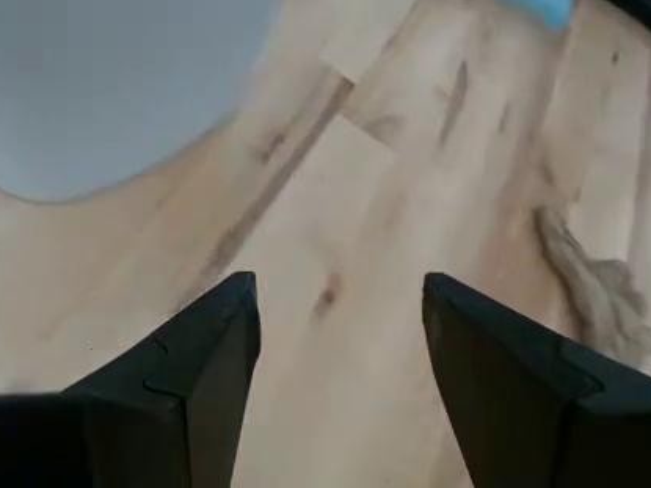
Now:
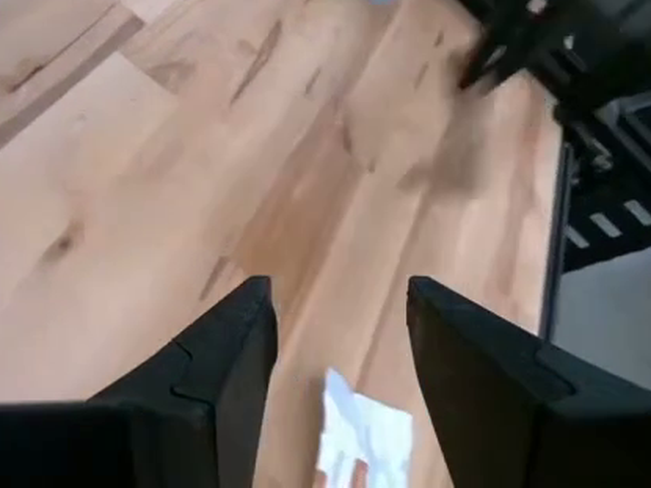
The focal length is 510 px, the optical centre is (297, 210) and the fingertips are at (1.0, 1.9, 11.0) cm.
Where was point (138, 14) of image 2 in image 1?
[348, 77]
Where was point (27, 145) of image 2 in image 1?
[284, 207]
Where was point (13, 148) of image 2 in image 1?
[274, 211]
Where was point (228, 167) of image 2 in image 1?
[448, 211]
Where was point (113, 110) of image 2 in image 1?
[344, 169]
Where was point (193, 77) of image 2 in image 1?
[402, 128]
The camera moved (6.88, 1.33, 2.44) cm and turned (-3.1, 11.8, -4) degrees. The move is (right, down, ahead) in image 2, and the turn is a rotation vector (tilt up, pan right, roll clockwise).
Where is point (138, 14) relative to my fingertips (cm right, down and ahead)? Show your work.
In image 1: (348, 77)
Lens distortion: small
Without the rotation = (348, 77) rotated by (3.1, -11.8, 4) degrees = (253, 47)
Parallax in x = 253 − 138 = 115 px
Pixels from centre = 253 − 297 = -44 px
Depth = (focal length × move right − pixels from centre × move ahead) ÷ parallax = (510 × 6.88 − (-44) × 2.44) ÷ 115 = (3508.8 − (-107.36)) ÷ 115 = 3616.16 ÷ 115 = 31.4 cm
Right of the camera = (x − centre x) × depth ÷ focal length = (138 − 297) × 31.4 ÷ 510 = -9.8 cm
Down from the camera = (y − centre y) × depth ÷ focal length = (14 − 210) × 31.4 ÷ 510 = -12.1 cm
From the fingertips = (right, down, depth) − fingertips = (-9.8, -12.1, 31.4) − (1.0, 1.9, 11.0) = (-10.8, -14.0, 20.4) cm
Between the fingers? no
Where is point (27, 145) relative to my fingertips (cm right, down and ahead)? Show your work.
In image 1: (284, 207)
Lens distortion: small
Without the rotation = (284, 207) rotated by (3.1, -11.8, 4) degrees = (178, 174)
Parallax in x = 178 − 27 = 151 px
Pixels from centre = 178 − 297 = -119 px
Depth = (focal length × move right − pixels from centre × move ahead) ÷ parallax = (510 × 6.88 − (-119) × 2.44) ÷ 151 = (3508.8 − (-290.36)) ÷ 151 = 3799.16 ÷ 151 = 25.2 cm
Right of the camera ≈ -13.5 cm
Down from the camera ≈ -3.3 cm
From the fingertips = (right, down, depth) − fingertips = (-13.5, -3.3, 25.2) − (1.0, 1.9, 11.0) = (-14.5, -5.2, 14.2) cm
Between the fingers? no
